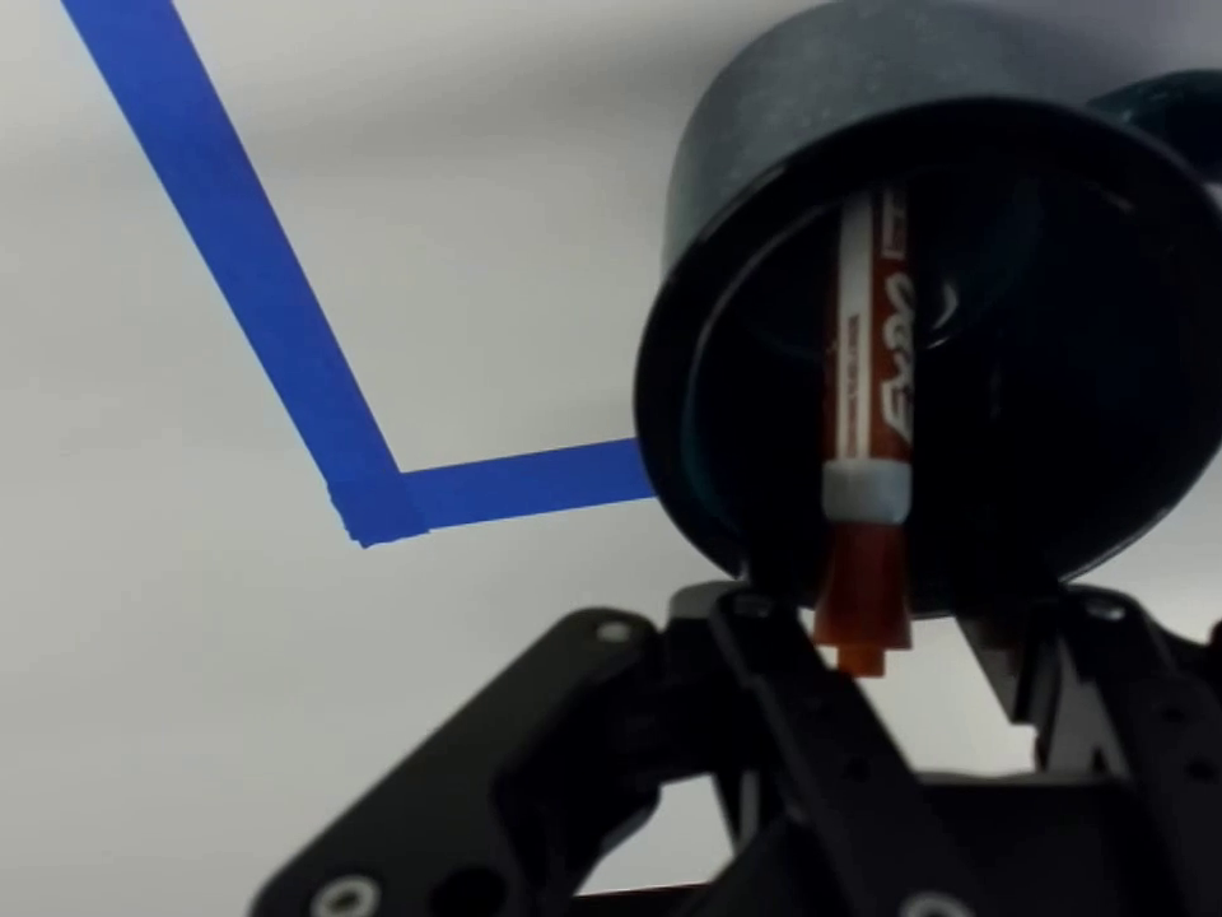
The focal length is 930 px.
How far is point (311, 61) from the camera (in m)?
0.213
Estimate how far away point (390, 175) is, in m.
0.229
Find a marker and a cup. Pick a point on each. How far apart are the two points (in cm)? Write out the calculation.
Marker: at (866, 358), depth: about 17.7 cm
Cup: at (811, 129), depth: about 13.8 cm
Offset in the image plane: about 3.3 cm
Depth offset = 17.7 - 13.8 = 3.9 cm
Distance = sqrt(offset in the image plane^2 + depth offset^2) = sqrt(3.3^2 + 3.9^2) = 5.1 cm
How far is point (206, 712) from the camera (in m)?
0.360
